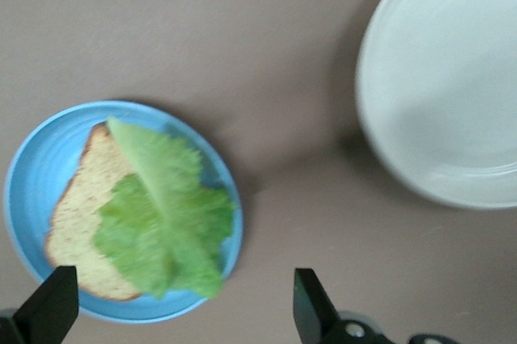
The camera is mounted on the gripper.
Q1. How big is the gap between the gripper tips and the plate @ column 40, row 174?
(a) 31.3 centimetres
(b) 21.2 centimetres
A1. b

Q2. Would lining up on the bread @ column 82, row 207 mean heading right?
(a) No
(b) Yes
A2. a

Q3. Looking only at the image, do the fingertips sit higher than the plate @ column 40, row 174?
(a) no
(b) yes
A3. a

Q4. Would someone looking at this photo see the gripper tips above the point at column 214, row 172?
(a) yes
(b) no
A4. b

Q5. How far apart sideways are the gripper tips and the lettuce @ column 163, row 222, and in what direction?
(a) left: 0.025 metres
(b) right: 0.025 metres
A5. a

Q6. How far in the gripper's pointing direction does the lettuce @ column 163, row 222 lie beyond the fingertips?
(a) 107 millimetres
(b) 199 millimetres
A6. a

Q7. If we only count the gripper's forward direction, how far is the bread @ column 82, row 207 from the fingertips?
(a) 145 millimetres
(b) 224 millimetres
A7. a

